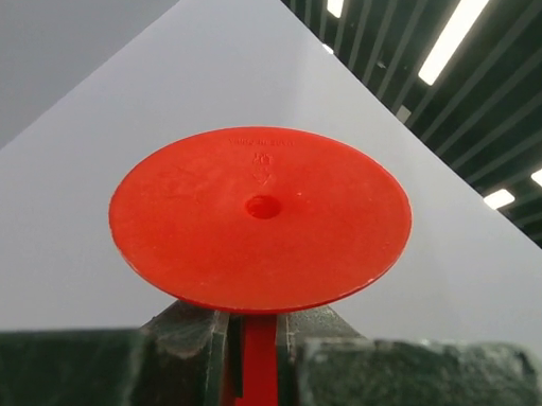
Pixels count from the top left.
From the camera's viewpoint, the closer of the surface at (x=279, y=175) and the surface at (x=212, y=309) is the surface at (x=212, y=309).
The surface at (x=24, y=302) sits 68.2cm from the camera.
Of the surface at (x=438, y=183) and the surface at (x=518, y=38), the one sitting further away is the surface at (x=518, y=38).
